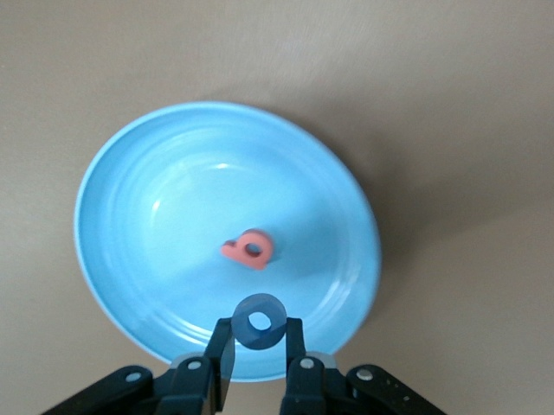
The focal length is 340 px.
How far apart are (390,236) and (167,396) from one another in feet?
0.545

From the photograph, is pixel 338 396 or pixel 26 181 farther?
pixel 26 181

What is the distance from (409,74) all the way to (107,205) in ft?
0.669

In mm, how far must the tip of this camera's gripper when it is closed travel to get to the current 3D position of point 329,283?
74

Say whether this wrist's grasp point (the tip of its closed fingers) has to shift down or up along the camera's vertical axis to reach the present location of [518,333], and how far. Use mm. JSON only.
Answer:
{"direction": "down", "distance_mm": 22}

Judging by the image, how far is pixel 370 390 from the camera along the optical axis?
10.1 centimetres

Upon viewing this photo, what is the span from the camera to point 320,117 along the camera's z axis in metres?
0.198

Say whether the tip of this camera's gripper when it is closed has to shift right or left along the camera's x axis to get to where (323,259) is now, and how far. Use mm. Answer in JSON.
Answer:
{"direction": "right", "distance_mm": 39}

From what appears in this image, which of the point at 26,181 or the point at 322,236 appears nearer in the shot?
the point at 322,236

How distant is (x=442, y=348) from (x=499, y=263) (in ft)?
0.249

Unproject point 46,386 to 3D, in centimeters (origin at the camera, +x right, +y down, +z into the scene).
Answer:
(-21.8, 16.3, 31.1)

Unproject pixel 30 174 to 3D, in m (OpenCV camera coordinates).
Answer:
(-0.177, -0.026, 0.236)

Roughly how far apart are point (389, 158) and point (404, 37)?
0.216 feet

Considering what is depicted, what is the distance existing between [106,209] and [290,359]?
166 mm

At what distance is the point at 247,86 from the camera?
19.7 centimetres

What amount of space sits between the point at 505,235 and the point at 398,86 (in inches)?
4.55

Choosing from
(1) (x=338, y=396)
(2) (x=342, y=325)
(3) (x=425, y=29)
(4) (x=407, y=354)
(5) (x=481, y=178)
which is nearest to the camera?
(1) (x=338, y=396)

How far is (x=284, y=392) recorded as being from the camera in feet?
0.907

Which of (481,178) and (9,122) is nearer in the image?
(481,178)

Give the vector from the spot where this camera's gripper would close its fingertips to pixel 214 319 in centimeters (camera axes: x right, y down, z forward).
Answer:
(-3.8, 1.8, 8.4)

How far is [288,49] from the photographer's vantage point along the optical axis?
0.617ft

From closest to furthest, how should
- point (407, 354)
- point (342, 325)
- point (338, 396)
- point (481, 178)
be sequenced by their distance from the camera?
point (338, 396) → point (481, 178) → point (342, 325) → point (407, 354)

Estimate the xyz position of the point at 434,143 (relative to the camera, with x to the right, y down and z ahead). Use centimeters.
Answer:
(9.1, -4.0, 19.5)

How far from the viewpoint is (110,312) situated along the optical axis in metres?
0.236

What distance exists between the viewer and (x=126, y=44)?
198mm

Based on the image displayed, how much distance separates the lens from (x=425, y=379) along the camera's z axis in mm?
254

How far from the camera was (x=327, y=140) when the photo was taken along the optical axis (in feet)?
0.664
